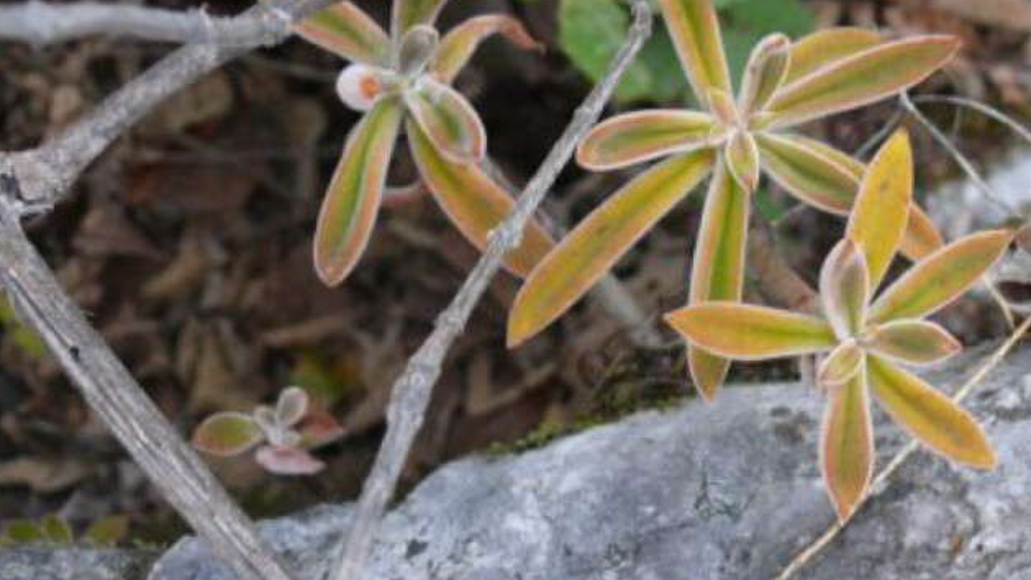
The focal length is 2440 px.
- required jaw opening for the orange-tipped leaf located at (600, 243): 1 centimeter
- grip width for the pointed succulent leaf located at (718, 267): 1 centimeter
- the pointed succulent leaf located at (718, 267) overall length: 5 centimeters
- the small succulent sprout located at (723, 141)–the orange-tipped leaf located at (600, 243) distance: 3 centimeters
